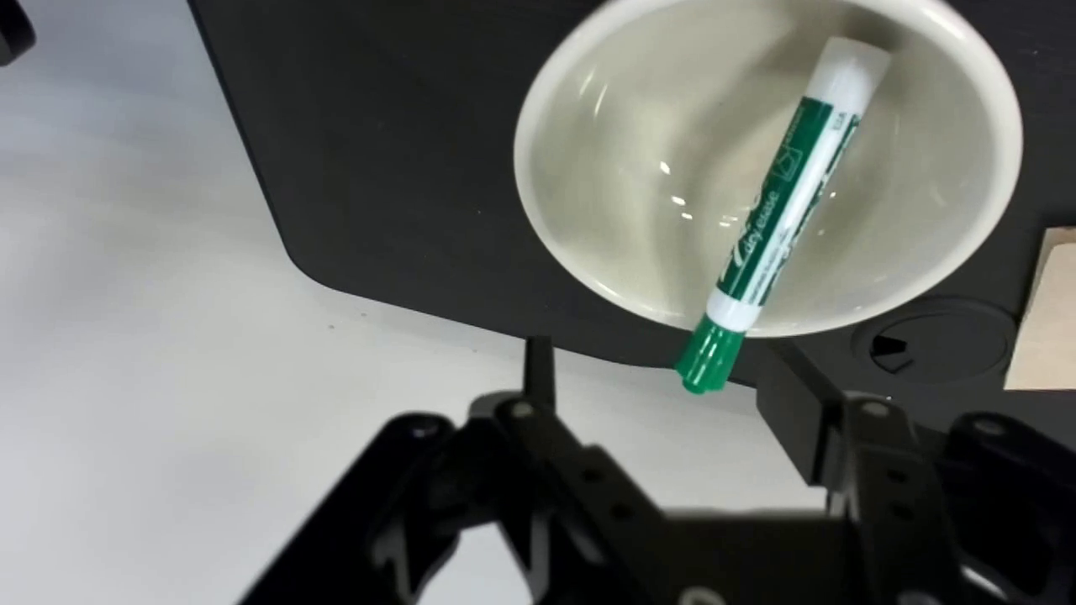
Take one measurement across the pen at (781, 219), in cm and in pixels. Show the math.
Actual size ~ 1.5 cm
Edges: (755, 206), (801, 229)
Apparent size = sqrt((801 - 755)**2 + (229 - 206)**2) = 51 px
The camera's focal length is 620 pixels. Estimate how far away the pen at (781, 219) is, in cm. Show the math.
Distance = focal length * actual size / apparent size = 620 * 1.5 / 51 = 18.2 cm
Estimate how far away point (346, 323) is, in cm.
50.5
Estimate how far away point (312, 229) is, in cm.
33.6
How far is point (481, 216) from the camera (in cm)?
29.4
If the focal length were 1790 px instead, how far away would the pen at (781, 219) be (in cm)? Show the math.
Distance = focal length * actual size / apparent size = 1790 * 1.5 / 51 = 52.6 cm
